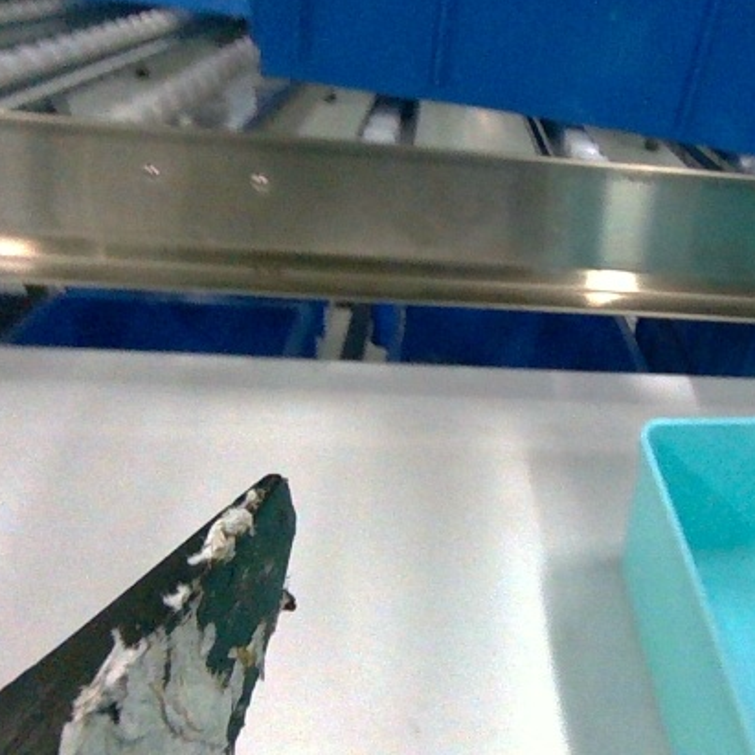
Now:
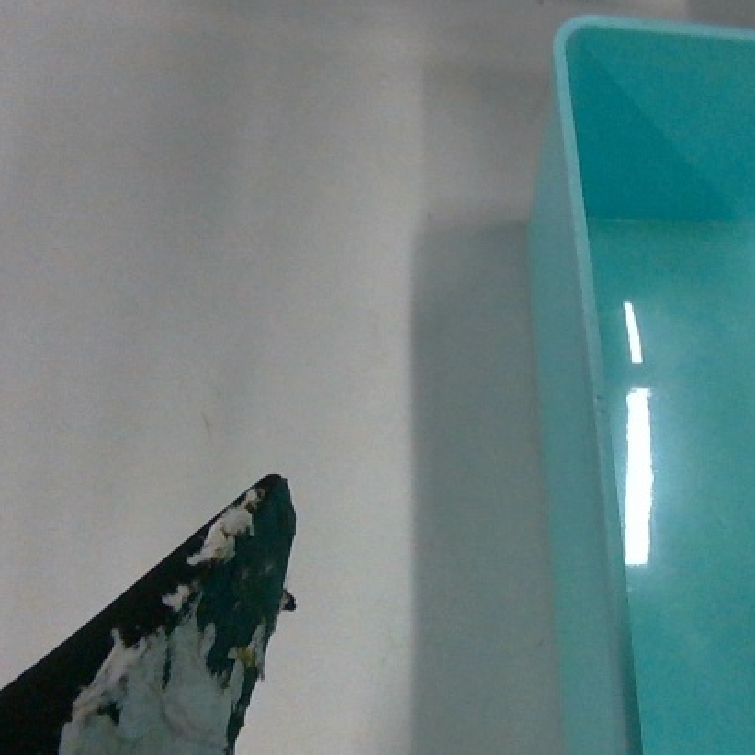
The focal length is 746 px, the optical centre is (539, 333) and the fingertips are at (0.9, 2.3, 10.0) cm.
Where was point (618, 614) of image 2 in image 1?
out of view
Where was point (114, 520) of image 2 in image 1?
out of view
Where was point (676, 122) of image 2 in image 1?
[719, 479]
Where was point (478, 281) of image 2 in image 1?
[592, 604]
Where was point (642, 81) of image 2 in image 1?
[695, 456]
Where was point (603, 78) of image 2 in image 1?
[672, 456]
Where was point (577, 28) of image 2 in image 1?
[653, 427]
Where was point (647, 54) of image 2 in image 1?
[696, 438]
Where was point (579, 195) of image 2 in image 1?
[678, 527]
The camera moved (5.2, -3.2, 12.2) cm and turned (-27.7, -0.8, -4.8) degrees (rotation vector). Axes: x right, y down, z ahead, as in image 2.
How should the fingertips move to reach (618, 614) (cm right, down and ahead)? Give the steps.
Match in image 1: out of view, so can't triangulate
Depth ≈ 14.7 cm
Right of the camera = (x − centre x) × depth ÷ focal length = (618 − 539) × 14.7 ÷ 746 = 1.6 cm
Down from the camera = (y − centre y) × depth ÷ focal length = (614 − 333) × 14.7 ÷ 746 = 5.5 cm
From the fingertips = (right, down, depth) − fingertips = (1.6, 5.5, 14.7) − (0.9, 2.3, 10.0) = (0.7, 3.2, 4.7) cm
Between the fingers? no
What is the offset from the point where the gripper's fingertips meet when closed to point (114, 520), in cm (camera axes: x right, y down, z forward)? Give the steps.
Match in image 1: out of view, so can't triangulate
Depth ≈ 22.4 cm
Right of the camera ≈ -12.9 cm
Down from the camera ≈ 5.7 cm
From the fingertips = (right, down, depth) − fingertips = (-12.9, 5.7, 22.4) − (0.9, 2.3, 10.0) = (-13.8, 3.4, 12.4) cm
Between the fingers? no
